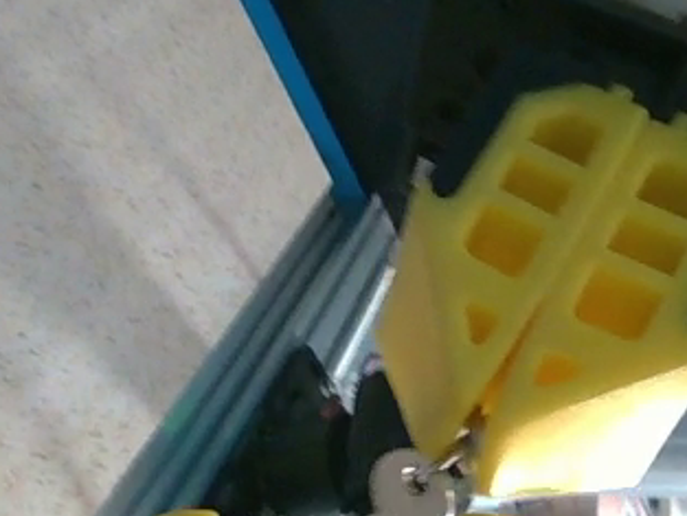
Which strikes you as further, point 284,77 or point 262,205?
point 284,77

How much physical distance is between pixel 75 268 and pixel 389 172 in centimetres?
38.3

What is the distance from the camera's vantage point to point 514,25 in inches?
6.53

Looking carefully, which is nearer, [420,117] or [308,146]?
[420,117]

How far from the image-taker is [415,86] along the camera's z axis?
0.184 m

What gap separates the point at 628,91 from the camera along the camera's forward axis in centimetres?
14.7

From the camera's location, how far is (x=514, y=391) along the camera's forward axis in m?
0.118

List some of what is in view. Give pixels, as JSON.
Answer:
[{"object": "key", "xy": [402, 488]}]

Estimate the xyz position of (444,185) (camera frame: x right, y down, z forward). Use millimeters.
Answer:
(16, -11, 134)

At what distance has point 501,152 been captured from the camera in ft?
0.451

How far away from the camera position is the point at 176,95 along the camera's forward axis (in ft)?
1.898

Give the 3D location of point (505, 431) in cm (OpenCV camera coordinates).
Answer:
(2.2, 2.3, 11.6)

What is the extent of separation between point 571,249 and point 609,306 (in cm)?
1.0

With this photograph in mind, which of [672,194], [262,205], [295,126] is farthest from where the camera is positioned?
[295,126]

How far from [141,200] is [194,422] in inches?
5.48

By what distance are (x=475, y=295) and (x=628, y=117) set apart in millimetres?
43

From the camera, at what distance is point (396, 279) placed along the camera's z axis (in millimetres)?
140

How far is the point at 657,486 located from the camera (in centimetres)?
44.7
